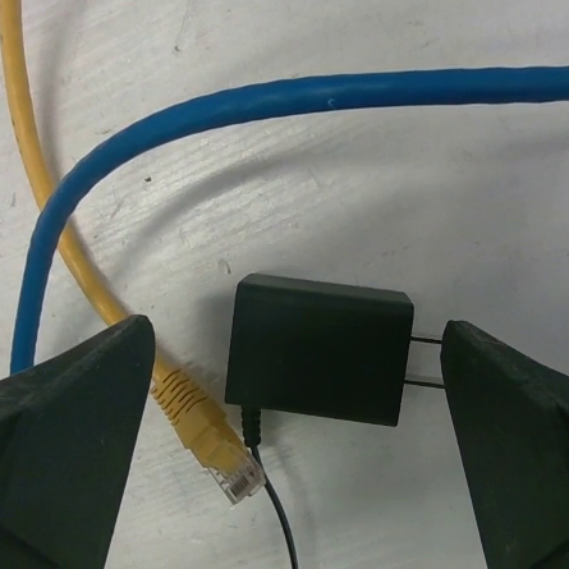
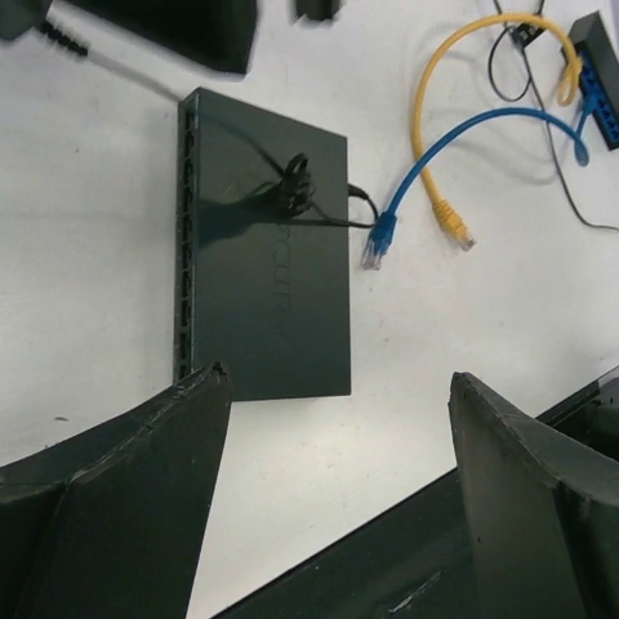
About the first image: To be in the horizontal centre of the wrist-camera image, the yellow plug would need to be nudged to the right.
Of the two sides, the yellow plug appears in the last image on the right.
